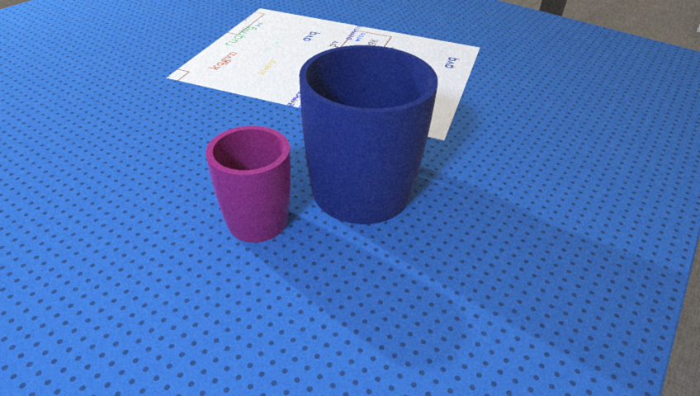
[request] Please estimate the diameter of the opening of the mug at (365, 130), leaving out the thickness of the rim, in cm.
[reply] About 8.4 cm.
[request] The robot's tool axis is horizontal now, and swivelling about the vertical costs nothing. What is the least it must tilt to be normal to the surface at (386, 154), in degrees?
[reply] About 3°.
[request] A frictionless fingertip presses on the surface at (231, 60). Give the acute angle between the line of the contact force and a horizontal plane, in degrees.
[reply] About 90°.
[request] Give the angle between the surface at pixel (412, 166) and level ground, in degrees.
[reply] About 86°.
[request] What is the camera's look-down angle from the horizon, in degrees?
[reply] About 42°.
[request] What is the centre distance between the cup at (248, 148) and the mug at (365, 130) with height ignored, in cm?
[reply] About 8.7 cm.
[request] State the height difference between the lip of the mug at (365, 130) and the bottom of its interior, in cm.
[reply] About 9.3 cm.
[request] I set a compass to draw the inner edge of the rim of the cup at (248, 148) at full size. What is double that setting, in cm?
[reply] About 4.5 cm.
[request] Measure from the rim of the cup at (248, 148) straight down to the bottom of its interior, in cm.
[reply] About 6.4 cm.
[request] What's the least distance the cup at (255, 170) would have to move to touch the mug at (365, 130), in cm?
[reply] About 1.4 cm.
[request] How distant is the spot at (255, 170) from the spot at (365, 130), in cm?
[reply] About 7.2 cm.
